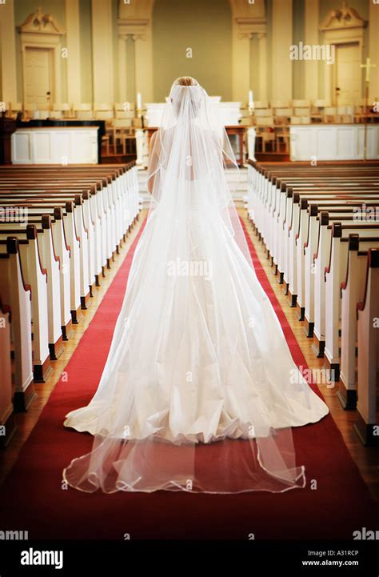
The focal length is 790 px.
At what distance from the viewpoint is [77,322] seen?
6297 millimetres

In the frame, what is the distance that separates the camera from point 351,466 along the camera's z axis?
137 inches

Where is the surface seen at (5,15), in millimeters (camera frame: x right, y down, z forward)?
(-4397, -6533, 19000)

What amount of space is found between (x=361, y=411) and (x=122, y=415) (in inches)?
46.0

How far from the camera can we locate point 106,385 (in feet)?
13.5

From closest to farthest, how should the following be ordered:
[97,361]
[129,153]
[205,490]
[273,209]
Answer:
[205,490] → [97,361] → [273,209] → [129,153]

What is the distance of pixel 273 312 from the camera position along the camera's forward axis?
169 inches

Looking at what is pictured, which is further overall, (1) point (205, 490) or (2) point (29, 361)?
(2) point (29, 361)

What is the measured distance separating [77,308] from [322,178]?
404cm

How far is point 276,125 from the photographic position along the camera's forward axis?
17.1 metres

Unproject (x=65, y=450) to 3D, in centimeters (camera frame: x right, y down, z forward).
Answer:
(-58, 75, 370)

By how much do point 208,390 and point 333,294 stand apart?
1.35 metres

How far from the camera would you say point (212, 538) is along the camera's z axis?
2838 mm

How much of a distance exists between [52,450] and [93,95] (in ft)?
56.6

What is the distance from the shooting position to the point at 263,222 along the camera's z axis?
9914 millimetres

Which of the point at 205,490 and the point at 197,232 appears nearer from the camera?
the point at 205,490

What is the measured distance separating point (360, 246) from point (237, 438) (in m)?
1.51

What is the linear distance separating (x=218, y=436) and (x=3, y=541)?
1196 mm

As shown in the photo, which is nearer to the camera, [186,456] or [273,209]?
[186,456]

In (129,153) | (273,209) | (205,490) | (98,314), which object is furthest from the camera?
(129,153)

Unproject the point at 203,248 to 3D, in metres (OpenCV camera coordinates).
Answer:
(0.07, -0.21, 4.13)

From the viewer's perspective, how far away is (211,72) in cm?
2016

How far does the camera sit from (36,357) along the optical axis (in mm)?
4840
